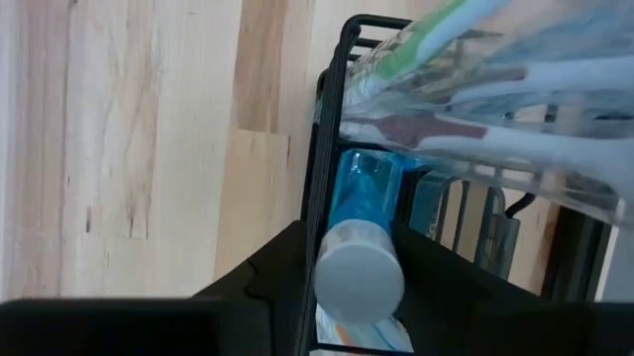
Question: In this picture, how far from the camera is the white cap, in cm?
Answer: 7.5 cm

